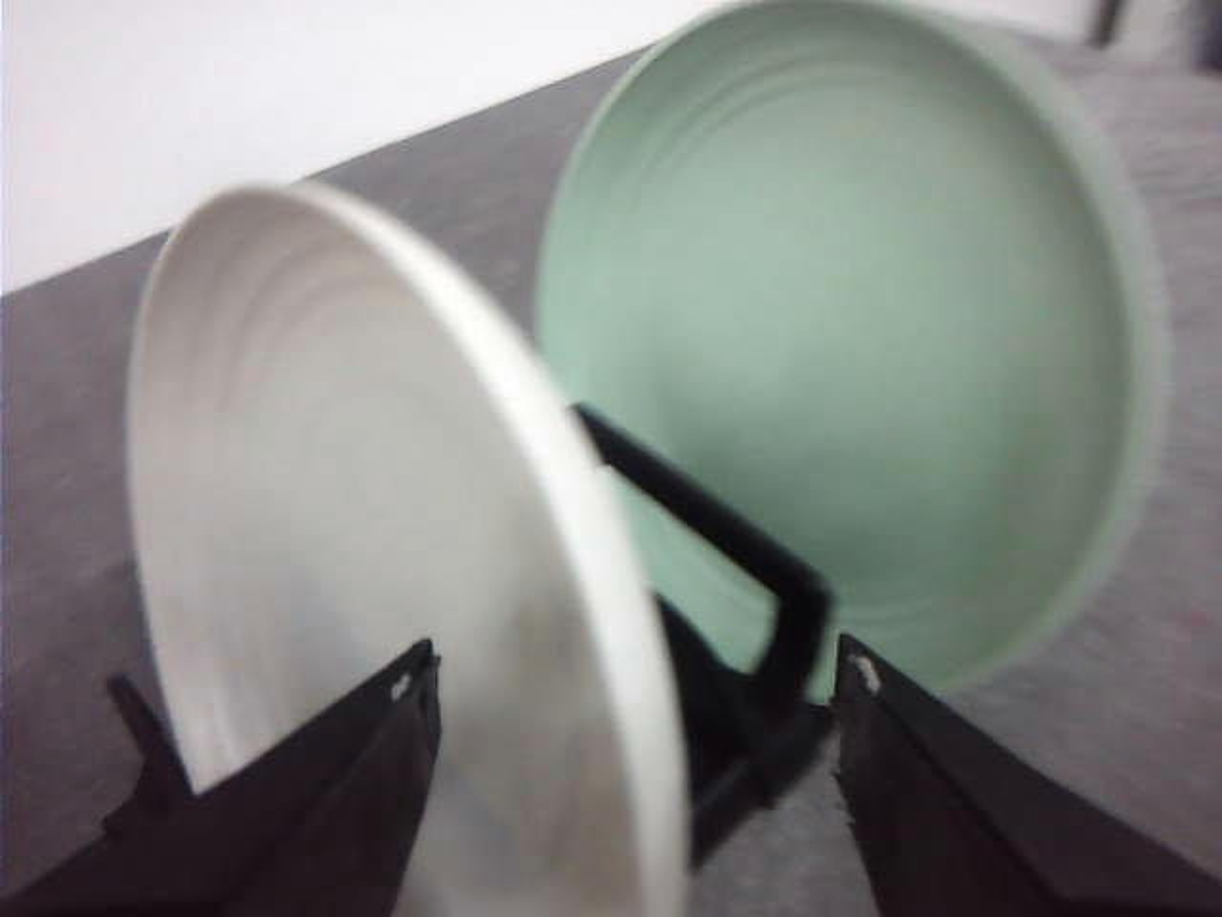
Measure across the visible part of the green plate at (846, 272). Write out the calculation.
Real size ~ 19.2 cm
Edges: (627, 76), (1132, 516)
Apparent size = sqrt((1132 - 627)**2 + (516 - 76)**2) = 670 px
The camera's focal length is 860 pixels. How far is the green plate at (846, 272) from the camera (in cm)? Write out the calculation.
Distance = focal length * real size / apparent size = 860 * 19.2 / 670 = 24.6 cm
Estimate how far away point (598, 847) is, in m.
0.163
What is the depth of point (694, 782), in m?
0.252
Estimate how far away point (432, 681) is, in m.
0.116
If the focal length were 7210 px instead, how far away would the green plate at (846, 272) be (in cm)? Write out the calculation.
Distance = focal length * real size / apparent size = 7210 * 19.2 / 670 = 206.6 cm
